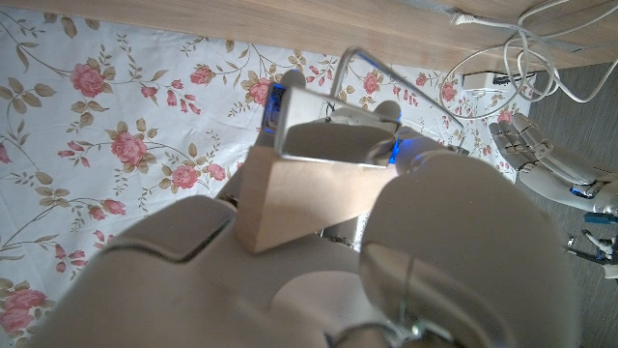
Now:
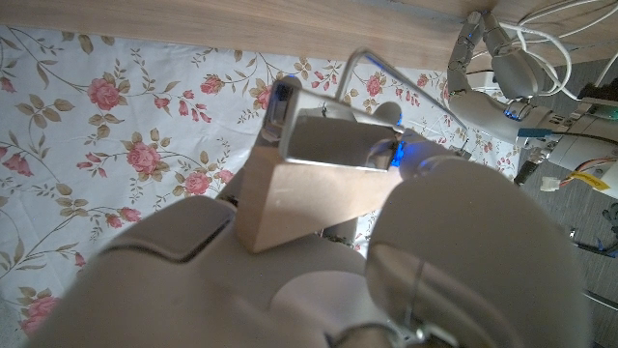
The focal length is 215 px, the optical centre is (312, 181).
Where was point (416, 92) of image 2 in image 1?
[414, 91]
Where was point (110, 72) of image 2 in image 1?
[94, 57]
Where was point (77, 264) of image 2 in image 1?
[57, 256]
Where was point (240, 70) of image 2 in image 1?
[232, 61]
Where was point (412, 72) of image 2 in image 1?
[411, 71]
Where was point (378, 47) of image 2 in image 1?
[376, 42]
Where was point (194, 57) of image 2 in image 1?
[184, 46]
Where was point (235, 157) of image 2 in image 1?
[224, 151]
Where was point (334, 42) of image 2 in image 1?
[328, 34]
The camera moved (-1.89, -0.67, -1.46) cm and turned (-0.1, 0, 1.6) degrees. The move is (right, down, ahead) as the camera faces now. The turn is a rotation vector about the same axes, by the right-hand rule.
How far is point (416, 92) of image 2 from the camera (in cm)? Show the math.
In image 1: (414, 91)
Lens distortion: small, but non-square pixels can throw off triangulation
Depth by eye ≈ 65.3 cm
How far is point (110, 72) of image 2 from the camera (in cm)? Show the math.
In image 1: (94, 57)
Lens distortion: small, but non-square pixels can throw off triangulation
Depth by eye ≈ 39.1 cm
